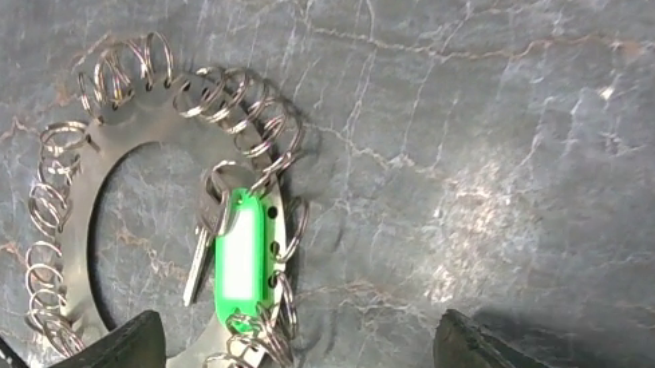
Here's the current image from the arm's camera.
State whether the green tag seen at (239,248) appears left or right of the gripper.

left

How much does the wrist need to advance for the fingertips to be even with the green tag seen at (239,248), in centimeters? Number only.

4.3

